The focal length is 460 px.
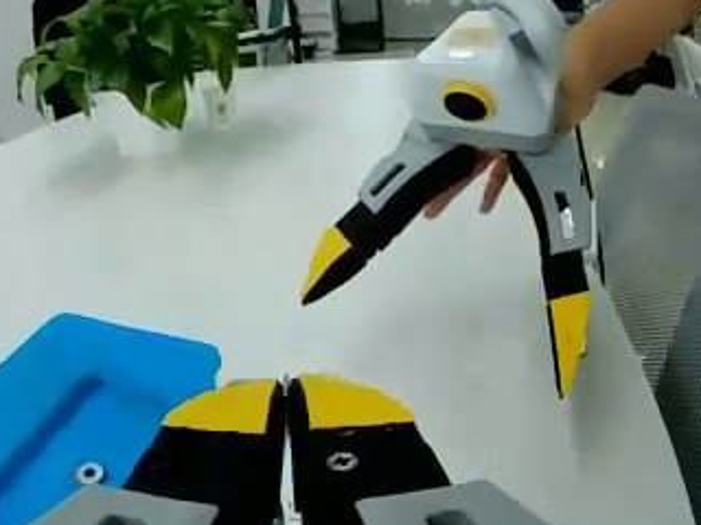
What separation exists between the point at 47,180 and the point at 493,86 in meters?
0.717

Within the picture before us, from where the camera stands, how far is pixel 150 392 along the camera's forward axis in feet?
0.861

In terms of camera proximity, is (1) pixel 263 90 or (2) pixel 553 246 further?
(1) pixel 263 90

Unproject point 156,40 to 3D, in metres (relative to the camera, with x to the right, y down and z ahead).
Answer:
(-0.265, -0.301, 0.542)

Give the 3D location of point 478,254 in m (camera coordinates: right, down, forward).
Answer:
(0.116, -0.004, 0.411)

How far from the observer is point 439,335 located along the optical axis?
0.320 metres

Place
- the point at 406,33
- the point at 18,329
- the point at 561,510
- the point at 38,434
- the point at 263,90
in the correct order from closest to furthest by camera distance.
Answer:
the point at 561,510 → the point at 38,434 → the point at 18,329 → the point at 263,90 → the point at 406,33

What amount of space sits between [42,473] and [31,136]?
1.077 m

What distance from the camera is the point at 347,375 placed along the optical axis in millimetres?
291

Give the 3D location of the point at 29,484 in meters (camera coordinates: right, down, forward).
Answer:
(-0.167, 0.136, 0.191)

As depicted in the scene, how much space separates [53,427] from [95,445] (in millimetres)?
34

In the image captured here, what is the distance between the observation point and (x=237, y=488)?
0.068 meters

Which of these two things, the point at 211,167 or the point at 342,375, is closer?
the point at 342,375

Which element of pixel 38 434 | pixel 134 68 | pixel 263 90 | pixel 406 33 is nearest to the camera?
pixel 38 434

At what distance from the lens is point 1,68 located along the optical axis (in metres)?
2.148

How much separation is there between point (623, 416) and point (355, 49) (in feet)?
18.956

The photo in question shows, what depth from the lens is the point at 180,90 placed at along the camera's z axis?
0.621 metres

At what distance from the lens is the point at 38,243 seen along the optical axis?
0.444 m

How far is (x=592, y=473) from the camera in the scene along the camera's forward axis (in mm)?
205

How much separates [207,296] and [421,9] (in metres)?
5.768

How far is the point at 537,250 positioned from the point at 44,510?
422mm

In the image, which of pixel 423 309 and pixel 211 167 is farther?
pixel 211 167

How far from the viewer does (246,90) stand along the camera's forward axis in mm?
1245
